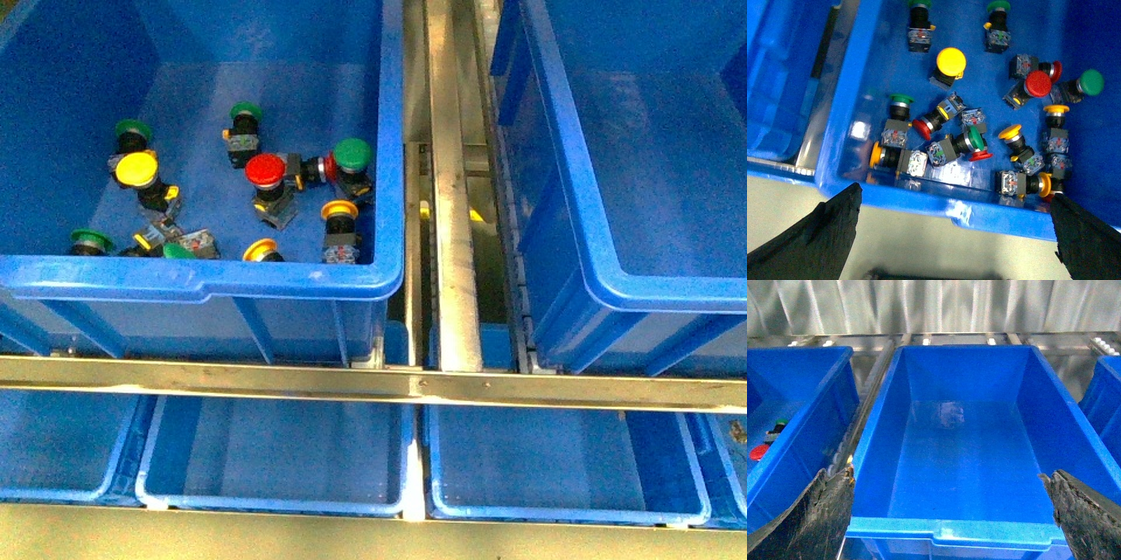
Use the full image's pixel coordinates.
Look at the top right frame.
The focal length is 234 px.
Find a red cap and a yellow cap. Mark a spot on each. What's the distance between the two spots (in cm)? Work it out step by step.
Red cap: pixel (1038, 84), depth ~ 31.7 cm
Yellow cap: pixel (951, 61), depth ~ 31.0 cm
Offset in the image plane ~ 12.3 cm
Depth offset = 31.7 - 31.0 = 0.7 cm
Total distance = sqrt(offset in the image plane**2 + depth offset**2) = sqrt(12.3**2 + 0.7**2) = 12.3 cm
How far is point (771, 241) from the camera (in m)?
0.066
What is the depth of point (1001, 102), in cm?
36.3
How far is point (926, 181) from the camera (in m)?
0.306
